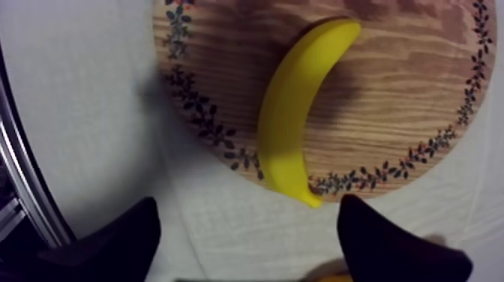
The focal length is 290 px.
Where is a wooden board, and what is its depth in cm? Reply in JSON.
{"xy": [400, 98], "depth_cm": 22.5}
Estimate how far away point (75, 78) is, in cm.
20.0
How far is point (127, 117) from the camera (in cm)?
21.7
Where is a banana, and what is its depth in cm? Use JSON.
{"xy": [307, 64], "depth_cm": 17.9}
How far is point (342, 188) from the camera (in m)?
0.24
